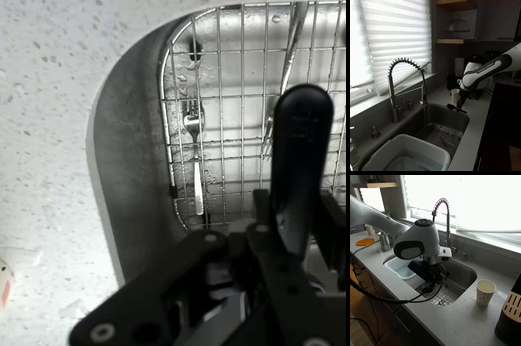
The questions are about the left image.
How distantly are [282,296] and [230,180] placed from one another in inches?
16.98

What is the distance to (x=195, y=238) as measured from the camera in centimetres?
11.9

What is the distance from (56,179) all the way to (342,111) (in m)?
0.369

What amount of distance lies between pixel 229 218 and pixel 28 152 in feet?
1.199

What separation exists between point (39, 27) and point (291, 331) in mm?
188

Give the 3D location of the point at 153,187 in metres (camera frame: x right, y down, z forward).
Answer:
(-0.023, 0.019, 0.453)

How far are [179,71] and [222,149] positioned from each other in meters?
0.120

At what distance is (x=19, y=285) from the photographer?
299 mm

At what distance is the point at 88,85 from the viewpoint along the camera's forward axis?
20.8 centimetres

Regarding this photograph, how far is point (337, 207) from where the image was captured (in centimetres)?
13.7

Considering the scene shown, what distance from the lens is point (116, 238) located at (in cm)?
28.5

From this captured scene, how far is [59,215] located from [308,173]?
182 mm

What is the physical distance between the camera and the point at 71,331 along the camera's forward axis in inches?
3.32

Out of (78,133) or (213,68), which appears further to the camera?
(213,68)

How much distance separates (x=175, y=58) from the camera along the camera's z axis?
0.414m

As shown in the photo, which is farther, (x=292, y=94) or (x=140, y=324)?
(x=292, y=94)

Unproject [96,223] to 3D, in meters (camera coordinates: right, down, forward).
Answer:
(-0.053, 0.036, 0.261)

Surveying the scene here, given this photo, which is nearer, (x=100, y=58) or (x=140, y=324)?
(x=140, y=324)

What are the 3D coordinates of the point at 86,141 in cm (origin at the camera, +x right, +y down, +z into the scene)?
(-5.2, -1.9, 22.8)

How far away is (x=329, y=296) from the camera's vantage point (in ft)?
0.293

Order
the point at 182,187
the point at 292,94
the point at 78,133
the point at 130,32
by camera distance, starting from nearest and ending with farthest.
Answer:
1. the point at 292,94
2. the point at 130,32
3. the point at 78,133
4. the point at 182,187

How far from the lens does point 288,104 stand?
0.122 metres

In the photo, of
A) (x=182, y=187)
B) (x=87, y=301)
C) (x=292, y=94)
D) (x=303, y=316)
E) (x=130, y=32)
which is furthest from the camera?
(x=182, y=187)
